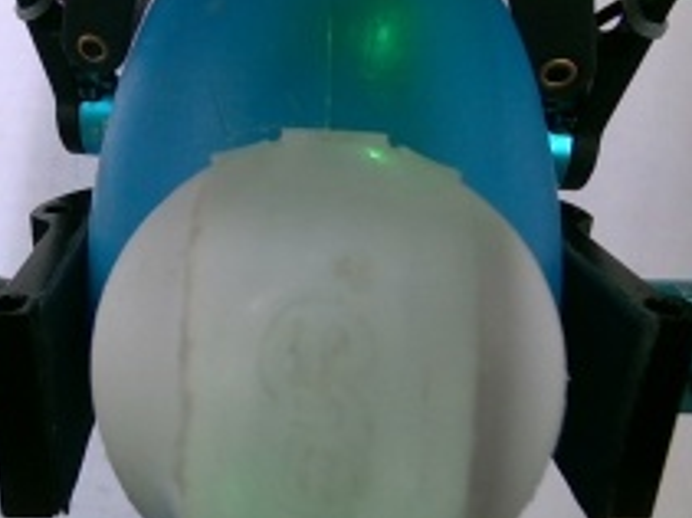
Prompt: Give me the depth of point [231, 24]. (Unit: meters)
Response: 0.077 m

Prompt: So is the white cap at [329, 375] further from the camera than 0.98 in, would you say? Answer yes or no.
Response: yes

